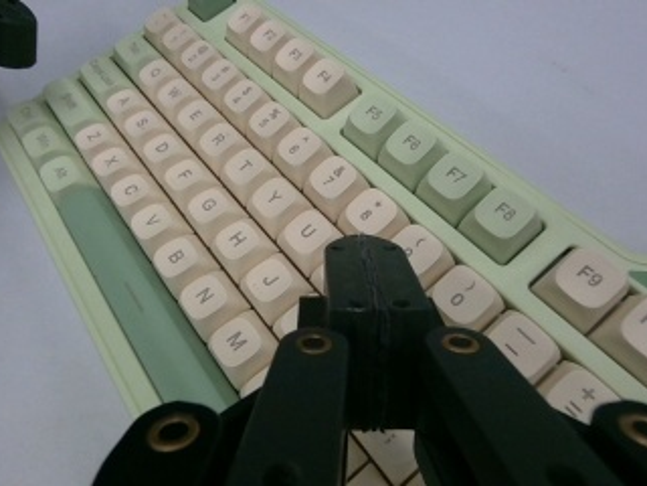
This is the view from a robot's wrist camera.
> Estimate, in the real 3D scene, the distance from the keyboard near (x=197, y=191) to the surface at (x=459, y=116).
4.8 inches
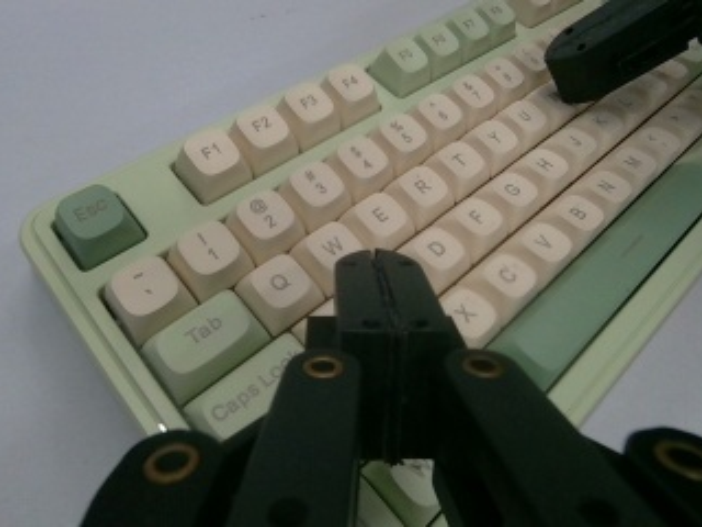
> Estimate, in the real 3D scene, the distance from the surface at (x=496, y=343) to the keyboard near (x=428, y=198).
1.9 inches
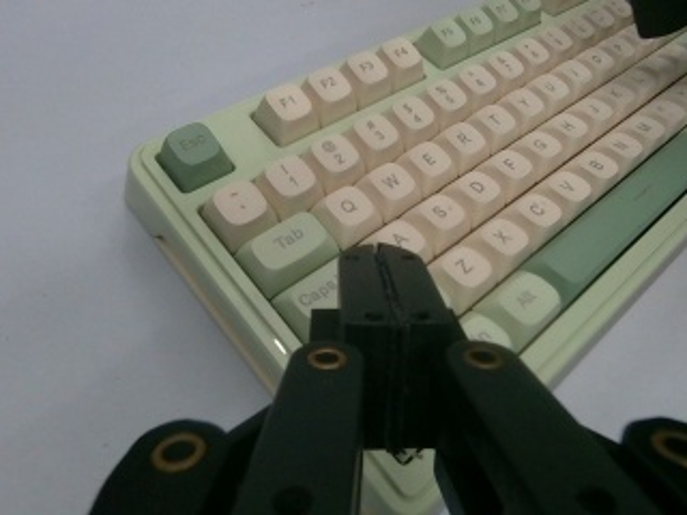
> Estimate, in the real 3D scene, the distance from the surface at (x=391, y=464) to the keyboard near (x=516, y=162).
4.5 inches
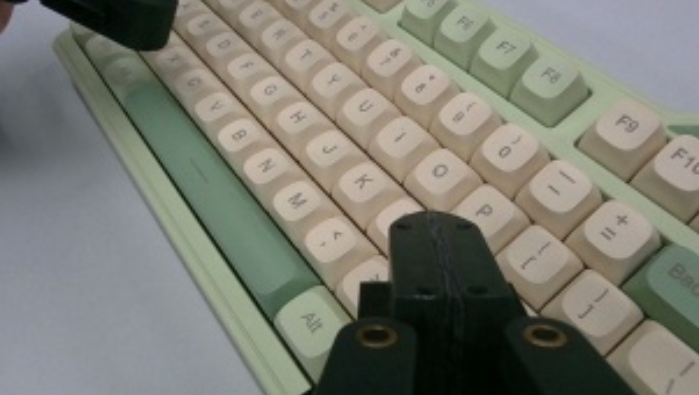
> Estimate, in the real 3D scene, the distance from the keyboard near (x=382, y=138) to the surface at (x=96, y=135).
5.8 inches
